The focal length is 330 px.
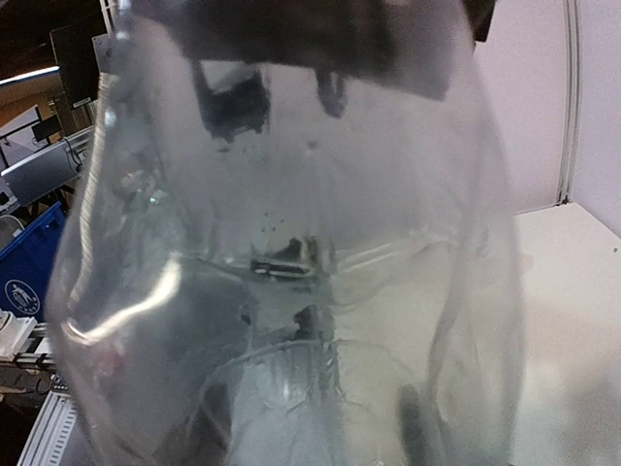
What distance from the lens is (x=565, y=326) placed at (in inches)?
16.76

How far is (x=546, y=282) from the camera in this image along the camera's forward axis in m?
0.52

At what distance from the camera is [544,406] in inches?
13.09

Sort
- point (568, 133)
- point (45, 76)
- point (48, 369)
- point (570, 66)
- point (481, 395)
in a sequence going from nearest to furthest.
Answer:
1. point (481, 395)
2. point (48, 369)
3. point (570, 66)
4. point (568, 133)
5. point (45, 76)

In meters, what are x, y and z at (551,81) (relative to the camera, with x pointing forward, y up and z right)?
(0.603, 0.369, 0.586)

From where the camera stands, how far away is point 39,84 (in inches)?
113.26

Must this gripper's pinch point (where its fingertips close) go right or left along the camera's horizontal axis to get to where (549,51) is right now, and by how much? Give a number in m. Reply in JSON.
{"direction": "right", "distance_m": 0.565}

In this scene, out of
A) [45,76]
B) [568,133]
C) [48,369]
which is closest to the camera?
[48,369]

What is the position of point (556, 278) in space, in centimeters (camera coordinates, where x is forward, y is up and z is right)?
(51.8, -8.9, 47.5)

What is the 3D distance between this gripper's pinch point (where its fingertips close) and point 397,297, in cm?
22.6

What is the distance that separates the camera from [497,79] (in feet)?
1.99

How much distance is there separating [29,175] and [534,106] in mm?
1285

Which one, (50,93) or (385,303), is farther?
(50,93)

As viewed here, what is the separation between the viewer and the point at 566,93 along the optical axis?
2.026 feet

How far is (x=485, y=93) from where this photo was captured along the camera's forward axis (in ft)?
2.05

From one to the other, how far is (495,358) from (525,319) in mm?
238

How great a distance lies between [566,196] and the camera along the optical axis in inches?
29.45

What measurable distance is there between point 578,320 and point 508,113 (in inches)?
19.12

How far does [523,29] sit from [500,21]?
0.07m

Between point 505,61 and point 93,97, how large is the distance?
3.196 ft

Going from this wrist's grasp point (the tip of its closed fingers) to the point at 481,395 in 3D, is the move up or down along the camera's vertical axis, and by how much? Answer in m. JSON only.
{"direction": "down", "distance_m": 0.106}

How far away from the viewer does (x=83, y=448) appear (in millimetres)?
391

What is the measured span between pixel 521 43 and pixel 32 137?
4.46 meters

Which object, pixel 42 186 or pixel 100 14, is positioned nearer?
pixel 100 14

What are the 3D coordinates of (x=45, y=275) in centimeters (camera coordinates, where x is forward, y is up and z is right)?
(84.3, -14.3, -88.4)

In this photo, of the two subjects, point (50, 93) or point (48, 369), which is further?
point (50, 93)

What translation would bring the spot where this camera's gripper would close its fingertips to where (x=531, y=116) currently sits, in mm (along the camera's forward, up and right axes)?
(558, 335, 533)
